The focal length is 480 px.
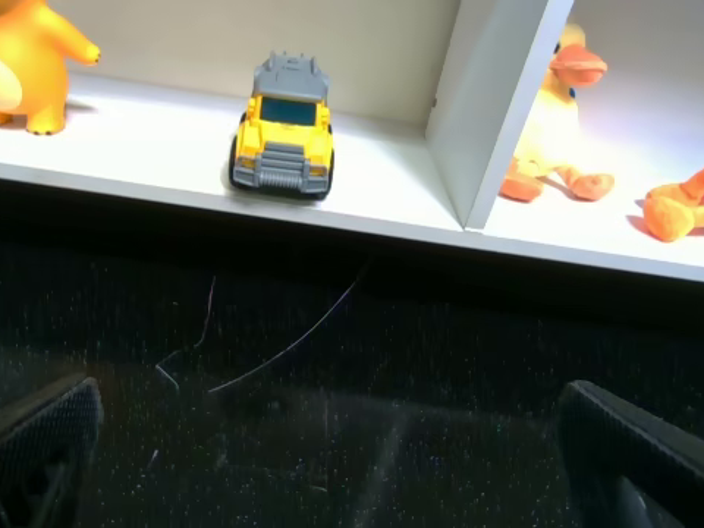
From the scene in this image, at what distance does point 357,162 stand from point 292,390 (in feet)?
0.58

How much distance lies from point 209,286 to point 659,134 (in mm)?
402

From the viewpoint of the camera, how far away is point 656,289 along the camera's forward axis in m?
0.48

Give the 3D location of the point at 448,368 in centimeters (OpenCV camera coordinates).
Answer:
(6.5, 7.2, 33.7)

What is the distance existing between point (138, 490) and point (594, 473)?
208 mm

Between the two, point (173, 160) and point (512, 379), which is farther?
point (512, 379)

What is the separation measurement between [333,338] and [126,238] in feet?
0.65

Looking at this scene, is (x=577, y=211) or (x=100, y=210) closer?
(x=577, y=211)

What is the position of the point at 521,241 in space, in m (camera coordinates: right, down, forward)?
(0.106, -0.014, 0.315)

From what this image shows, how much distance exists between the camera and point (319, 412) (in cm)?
28.2

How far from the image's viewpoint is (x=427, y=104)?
0.45 m

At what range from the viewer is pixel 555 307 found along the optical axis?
429 mm

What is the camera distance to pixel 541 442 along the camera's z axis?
11.85 inches

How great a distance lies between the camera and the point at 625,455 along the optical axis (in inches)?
3.19

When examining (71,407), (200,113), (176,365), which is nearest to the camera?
(71,407)

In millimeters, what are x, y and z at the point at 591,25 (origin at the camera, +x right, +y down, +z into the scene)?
(181, -182, 383)

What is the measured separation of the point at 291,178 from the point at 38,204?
0.28m

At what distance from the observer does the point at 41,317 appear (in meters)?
0.29

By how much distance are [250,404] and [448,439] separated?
11.9 centimetres

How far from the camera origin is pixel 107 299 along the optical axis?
0.32 meters

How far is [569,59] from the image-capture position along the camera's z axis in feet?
1.11

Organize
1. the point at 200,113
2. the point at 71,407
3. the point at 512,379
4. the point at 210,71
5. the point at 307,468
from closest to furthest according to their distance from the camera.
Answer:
1. the point at 71,407
2. the point at 307,468
3. the point at 512,379
4. the point at 200,113
5. the point at 210,71

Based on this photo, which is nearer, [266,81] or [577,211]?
[266,81]
